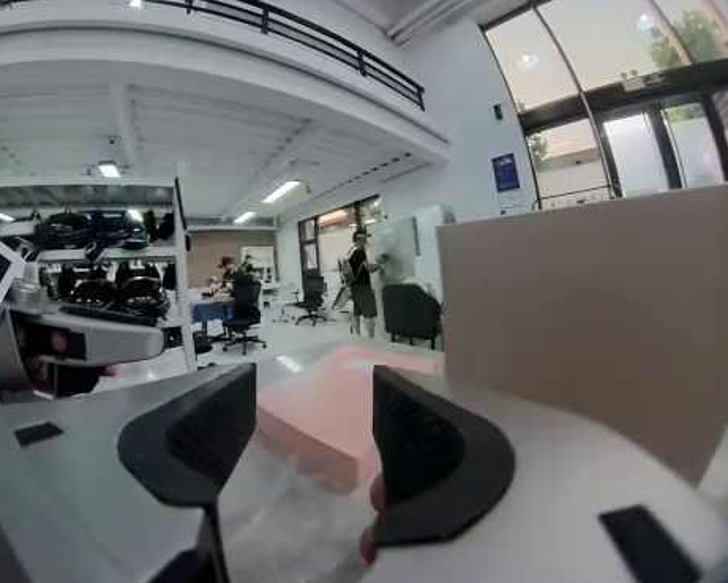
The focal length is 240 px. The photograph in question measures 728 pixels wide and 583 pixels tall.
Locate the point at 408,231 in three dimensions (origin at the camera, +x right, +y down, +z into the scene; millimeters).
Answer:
(639, -829, 3327)

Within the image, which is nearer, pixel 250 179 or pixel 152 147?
pixel 152 147

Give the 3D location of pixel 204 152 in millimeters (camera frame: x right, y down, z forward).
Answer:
(-2002, -1745, 2271)

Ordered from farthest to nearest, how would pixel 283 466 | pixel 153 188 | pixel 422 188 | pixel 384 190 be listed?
1. pixel 384 190
2. pixel 422 188
3. pixel 153 188
4. pixel 283 466

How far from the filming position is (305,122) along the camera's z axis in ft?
7.03

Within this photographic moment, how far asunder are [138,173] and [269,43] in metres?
2.50

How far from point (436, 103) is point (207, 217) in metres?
5.39

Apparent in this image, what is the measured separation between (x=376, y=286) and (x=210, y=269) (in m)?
4.18

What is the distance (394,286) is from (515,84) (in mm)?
3321

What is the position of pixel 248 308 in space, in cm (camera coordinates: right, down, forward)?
(-175.8, 31.3, 343.4)

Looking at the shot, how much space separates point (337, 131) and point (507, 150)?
2144mm

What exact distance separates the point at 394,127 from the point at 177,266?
95.68 inches

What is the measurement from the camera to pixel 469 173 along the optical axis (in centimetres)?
291.1

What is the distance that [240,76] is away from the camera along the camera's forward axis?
42.99 inches

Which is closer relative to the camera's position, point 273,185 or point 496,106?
point 496,106

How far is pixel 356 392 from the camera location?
0.40m

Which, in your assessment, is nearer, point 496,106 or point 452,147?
point 496,106

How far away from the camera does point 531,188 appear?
8.066 ft

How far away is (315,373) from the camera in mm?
474

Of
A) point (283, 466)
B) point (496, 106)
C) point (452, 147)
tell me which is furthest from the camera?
point (452, 147)

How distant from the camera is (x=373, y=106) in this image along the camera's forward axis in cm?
198.6

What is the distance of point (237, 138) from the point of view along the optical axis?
2154 mm

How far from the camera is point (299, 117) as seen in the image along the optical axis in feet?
6.67
